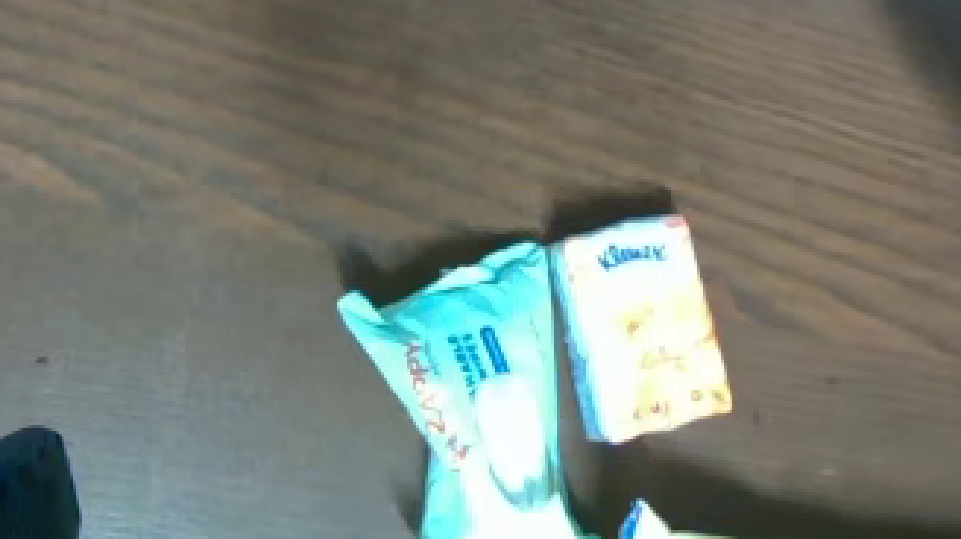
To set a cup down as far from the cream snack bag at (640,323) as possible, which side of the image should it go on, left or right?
left
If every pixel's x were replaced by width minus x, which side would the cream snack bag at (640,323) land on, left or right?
left
